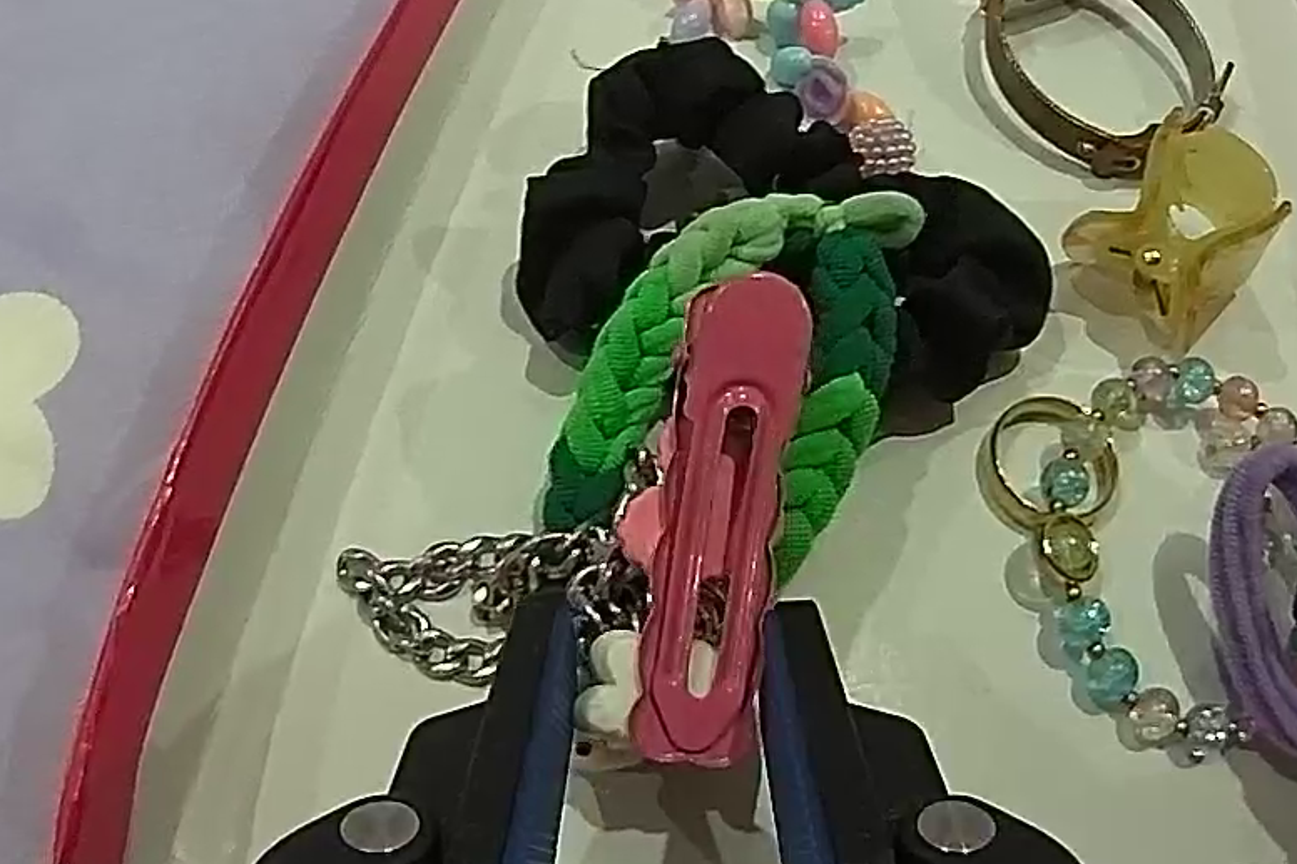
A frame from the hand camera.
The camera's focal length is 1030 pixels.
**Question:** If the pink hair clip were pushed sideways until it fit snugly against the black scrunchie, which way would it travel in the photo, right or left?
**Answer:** right

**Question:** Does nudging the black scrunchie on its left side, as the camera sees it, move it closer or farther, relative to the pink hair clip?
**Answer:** farther

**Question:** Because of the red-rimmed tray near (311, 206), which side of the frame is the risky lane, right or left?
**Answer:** left

